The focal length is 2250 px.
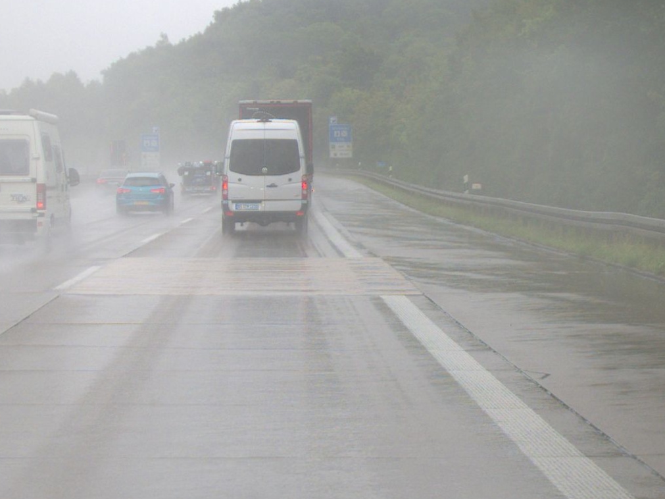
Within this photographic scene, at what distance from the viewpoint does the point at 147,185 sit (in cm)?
7278

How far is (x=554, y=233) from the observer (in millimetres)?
44769

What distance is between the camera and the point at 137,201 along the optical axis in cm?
7267

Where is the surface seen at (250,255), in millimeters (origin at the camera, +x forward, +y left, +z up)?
(49993, 1817, -132)

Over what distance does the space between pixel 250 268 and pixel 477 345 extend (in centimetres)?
3099

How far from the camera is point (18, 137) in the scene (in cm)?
3771

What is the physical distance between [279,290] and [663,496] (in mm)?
39561

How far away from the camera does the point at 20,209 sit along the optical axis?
123ft

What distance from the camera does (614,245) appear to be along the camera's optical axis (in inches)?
1437

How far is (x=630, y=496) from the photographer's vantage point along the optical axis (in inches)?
411

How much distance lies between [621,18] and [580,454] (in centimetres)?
4844

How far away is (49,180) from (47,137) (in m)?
0.72

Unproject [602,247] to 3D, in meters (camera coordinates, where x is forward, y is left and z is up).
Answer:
(37.24, -4.44, 0.03)

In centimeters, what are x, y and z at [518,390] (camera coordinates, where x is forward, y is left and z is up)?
(1544, -127, -96)

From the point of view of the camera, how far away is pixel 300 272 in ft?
164

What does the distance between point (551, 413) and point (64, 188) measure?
2474 cm

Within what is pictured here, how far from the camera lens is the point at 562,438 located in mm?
12682
